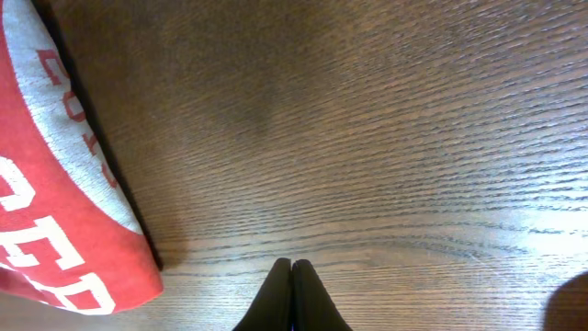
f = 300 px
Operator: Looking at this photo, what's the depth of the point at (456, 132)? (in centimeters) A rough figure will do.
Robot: 11cm
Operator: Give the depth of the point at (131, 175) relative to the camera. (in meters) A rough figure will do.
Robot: 0.18m
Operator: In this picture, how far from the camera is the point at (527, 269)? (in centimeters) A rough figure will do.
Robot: 12cm
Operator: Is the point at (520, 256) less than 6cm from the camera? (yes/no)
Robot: No
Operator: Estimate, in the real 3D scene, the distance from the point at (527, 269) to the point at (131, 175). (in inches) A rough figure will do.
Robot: 8in
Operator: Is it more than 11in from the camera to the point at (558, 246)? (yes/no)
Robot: No
